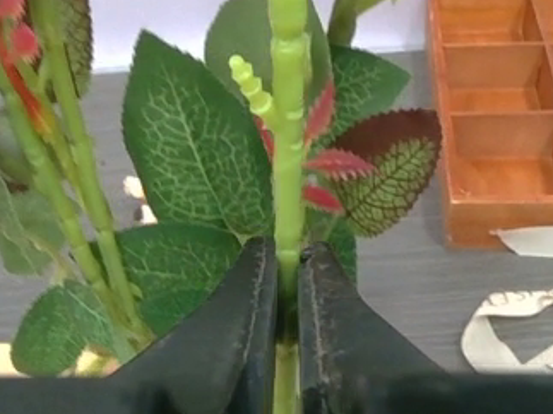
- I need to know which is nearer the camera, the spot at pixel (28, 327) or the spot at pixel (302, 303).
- the spot at pixel (302, 303)
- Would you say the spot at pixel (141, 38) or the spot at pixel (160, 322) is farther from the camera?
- the spot at pixel (160, 322)
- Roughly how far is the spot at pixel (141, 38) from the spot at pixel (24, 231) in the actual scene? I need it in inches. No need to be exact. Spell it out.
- two inches
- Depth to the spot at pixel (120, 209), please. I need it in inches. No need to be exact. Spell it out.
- twenty-two inches
